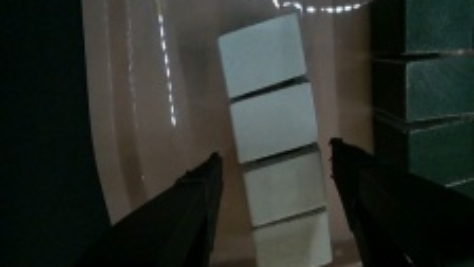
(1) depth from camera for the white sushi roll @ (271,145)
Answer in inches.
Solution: Somewhere near 5.5in.
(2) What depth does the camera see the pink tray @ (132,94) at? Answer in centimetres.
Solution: Approximately 17.1cm.
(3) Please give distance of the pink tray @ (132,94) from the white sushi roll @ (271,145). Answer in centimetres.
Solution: Just about 8.0cm.
